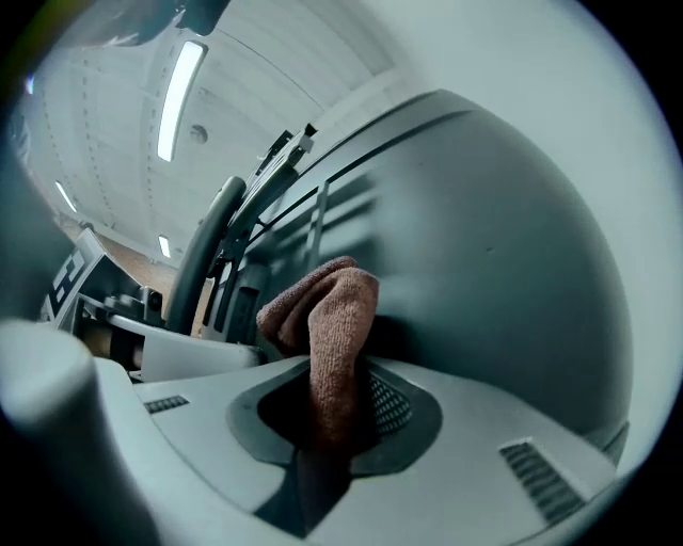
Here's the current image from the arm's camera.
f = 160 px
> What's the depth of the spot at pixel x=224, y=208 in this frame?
25.9cm.
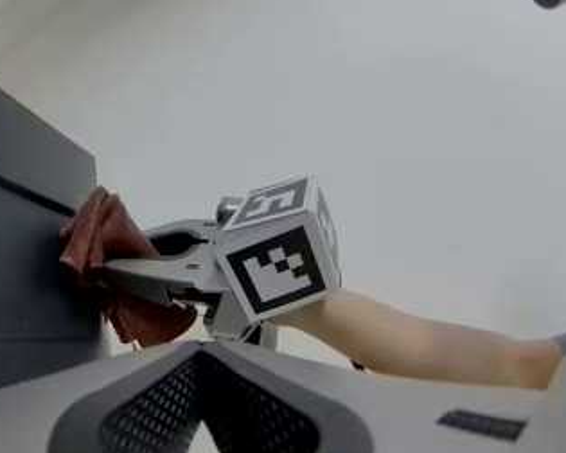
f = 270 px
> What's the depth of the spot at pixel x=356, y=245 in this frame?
41.6cm.
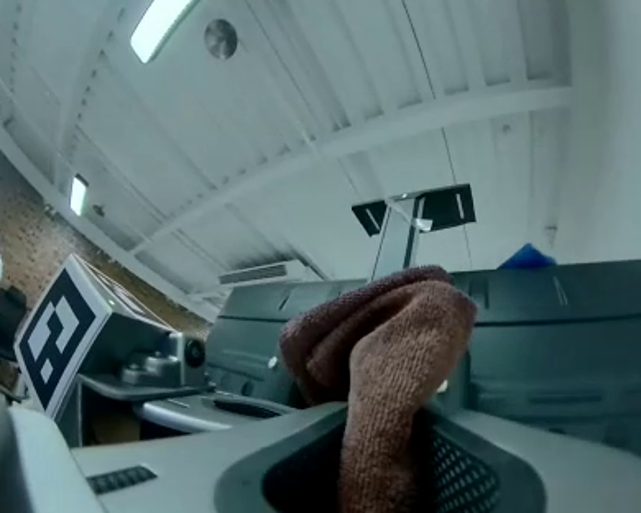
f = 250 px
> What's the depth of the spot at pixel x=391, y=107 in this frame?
129.9cm.
